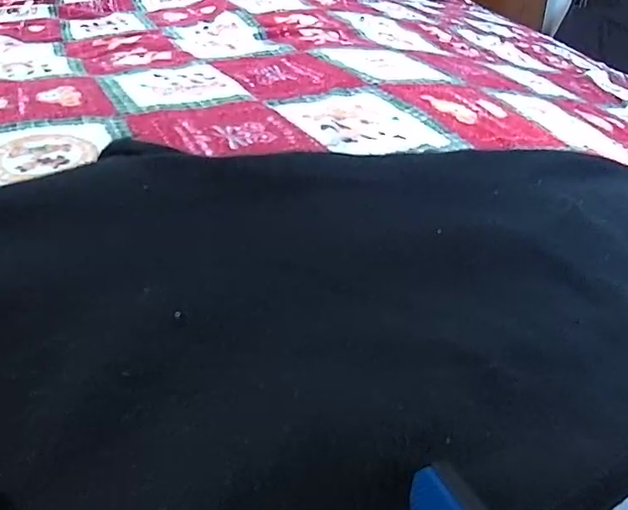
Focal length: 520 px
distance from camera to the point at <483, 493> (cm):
10.9
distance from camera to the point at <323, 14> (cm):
53.8
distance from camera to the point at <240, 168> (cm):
17.3
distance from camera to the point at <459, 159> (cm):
22.6
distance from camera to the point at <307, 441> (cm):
11.1
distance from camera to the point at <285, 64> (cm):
36.9
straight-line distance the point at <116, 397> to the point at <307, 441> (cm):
4.5
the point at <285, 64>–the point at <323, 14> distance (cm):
21.6
